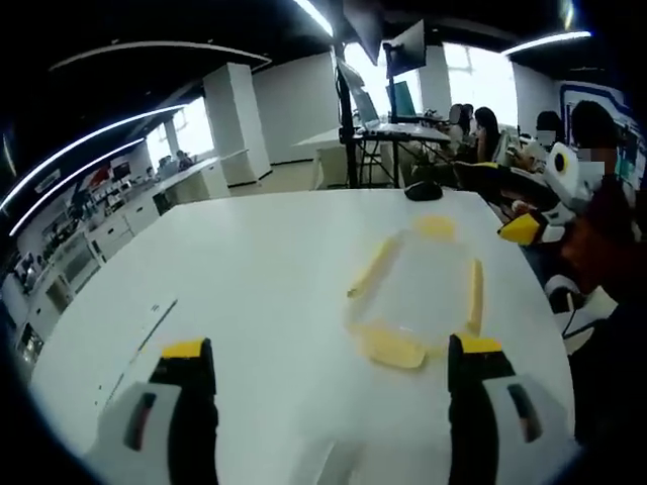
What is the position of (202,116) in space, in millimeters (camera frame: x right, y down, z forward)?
(-2933, -2936, 3730)

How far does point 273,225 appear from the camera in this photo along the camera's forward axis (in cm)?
46.2

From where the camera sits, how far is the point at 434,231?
13.68 inches

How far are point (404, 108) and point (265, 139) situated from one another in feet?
13.94

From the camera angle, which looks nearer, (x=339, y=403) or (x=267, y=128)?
(x=339, y=403)

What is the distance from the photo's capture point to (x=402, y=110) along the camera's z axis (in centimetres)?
112.9

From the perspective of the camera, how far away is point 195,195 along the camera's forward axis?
100.34 inches

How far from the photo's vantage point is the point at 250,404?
0.498ft

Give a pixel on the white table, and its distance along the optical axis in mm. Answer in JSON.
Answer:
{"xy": [253, 263], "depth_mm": 354}

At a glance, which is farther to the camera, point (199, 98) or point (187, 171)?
point (199, 98)

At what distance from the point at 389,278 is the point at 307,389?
0.573 feet

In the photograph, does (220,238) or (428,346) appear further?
(220,238)

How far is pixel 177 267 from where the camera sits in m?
0.38

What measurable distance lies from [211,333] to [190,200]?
122.44 inches

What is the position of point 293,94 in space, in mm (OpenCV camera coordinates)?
(-749, -3256, 3856)

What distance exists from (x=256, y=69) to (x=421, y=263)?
5.53m

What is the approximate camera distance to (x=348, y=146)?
0.72 meters

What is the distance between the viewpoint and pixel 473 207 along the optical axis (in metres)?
0.40
